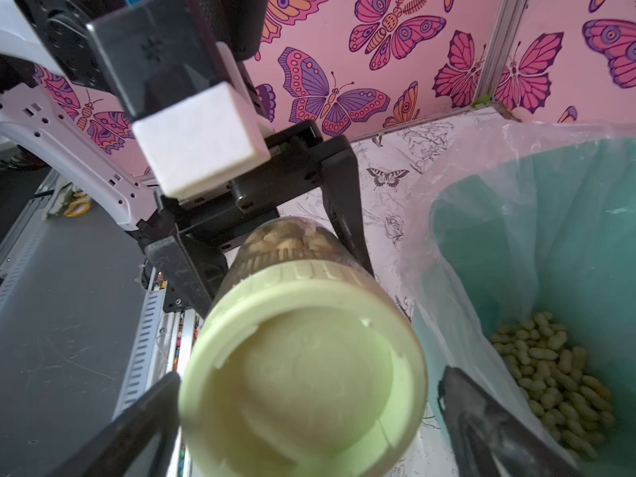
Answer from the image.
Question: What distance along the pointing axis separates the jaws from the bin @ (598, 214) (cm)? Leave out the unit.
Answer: 16.3

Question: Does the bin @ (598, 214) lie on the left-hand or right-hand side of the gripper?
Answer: right

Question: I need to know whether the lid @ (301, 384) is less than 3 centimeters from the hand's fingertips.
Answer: Yes

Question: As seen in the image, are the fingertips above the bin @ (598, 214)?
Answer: No

